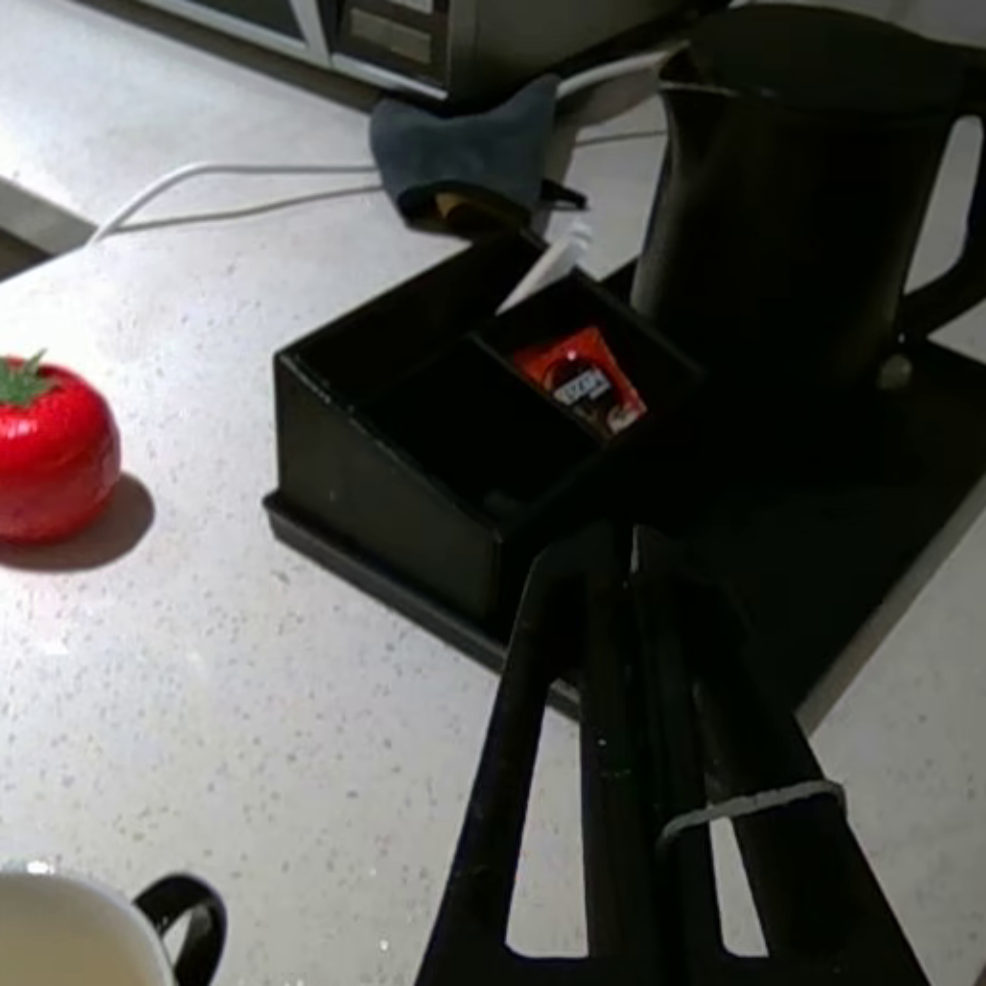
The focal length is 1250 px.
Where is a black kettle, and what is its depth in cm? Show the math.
Pixel: (816, 98)
Endpoints: (813, 389), (861, 16)
Size in pixels = √((861 − 813)² + (389 − 16)²) = 376 px
Physical size ≈ 16.1 cm
Distance = focal length × physical size / size in pixels = 1250 × 16.1 / 376 = 53.5 cm
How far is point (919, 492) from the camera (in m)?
0.610
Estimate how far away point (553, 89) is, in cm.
81.9
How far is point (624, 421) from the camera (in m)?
0.579
